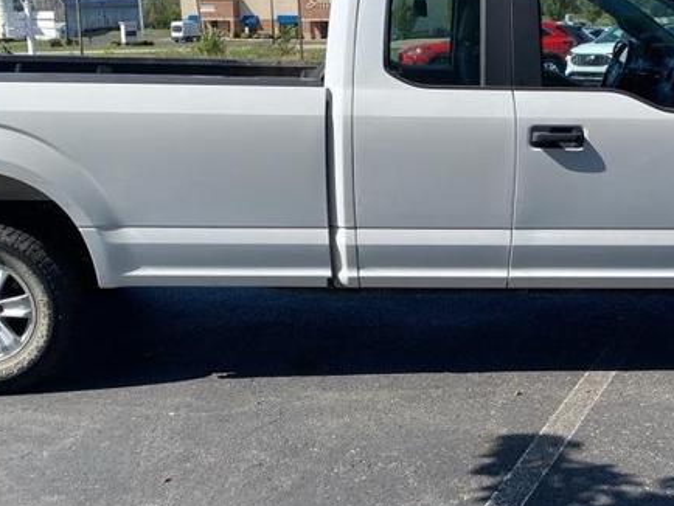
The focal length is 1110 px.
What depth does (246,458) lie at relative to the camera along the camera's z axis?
185 inches

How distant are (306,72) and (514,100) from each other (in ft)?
5.56

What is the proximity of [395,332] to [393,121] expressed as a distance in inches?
67.4

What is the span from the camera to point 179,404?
5376 mm

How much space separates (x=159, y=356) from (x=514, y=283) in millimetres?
2039

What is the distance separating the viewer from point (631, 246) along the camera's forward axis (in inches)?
206

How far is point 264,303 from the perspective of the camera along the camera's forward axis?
7081 mm

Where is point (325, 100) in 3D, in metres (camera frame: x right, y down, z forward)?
(-0.05, -0.70, 5.10)

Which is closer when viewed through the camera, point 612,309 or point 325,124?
point 325,124

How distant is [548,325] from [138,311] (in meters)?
2.54

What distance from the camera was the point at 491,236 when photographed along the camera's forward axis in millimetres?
5216

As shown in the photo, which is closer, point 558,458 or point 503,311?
point 558,458

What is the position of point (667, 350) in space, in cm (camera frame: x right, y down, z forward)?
(180, 53, 597)

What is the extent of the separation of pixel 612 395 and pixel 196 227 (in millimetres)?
2152

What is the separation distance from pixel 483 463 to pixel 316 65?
2562 mm

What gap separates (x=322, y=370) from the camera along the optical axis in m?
5.81

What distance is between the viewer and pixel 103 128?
16.9ft

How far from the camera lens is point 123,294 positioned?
7.45 m

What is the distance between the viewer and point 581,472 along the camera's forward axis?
14.5 ft

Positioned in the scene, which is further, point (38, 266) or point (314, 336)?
point (314, 336)

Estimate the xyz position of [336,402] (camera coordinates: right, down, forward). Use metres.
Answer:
(0.00, 0.72, 5.33)
